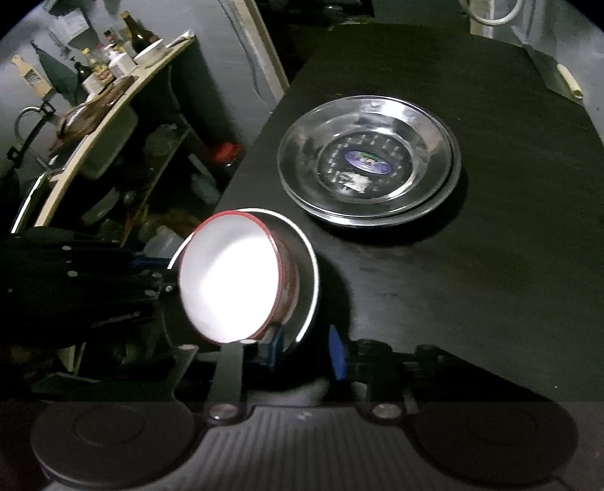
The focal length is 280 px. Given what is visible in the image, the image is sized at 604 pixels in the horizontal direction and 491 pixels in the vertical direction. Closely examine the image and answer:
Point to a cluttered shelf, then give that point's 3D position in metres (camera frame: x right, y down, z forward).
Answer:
(94,110), at (-0.688, -0.487, 0.611)

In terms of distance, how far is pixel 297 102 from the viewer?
1.118 ft

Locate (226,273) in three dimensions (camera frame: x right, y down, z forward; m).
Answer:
(-0.054, 0.009, 0.182)

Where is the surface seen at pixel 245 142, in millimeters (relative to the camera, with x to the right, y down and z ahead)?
(-306, -587, 1289)

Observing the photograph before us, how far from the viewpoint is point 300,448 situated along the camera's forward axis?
4.4cm

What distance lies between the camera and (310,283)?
0.167 metres

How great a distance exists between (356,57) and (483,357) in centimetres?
45.2

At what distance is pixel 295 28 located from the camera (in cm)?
130.0

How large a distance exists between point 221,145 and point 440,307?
49.73 inches

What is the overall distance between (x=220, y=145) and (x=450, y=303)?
50.22 inches

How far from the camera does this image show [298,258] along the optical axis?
173mm

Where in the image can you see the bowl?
(230, 280)

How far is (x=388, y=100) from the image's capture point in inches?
10.00

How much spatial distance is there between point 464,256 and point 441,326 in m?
0.062

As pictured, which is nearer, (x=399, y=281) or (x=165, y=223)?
(x=399, y=281)

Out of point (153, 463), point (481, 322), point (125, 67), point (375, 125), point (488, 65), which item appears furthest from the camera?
point (125, 67)

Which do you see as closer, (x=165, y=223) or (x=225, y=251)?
(x=225, y=251)

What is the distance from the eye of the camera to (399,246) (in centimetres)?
22.5

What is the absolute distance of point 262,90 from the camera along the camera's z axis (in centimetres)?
95.7
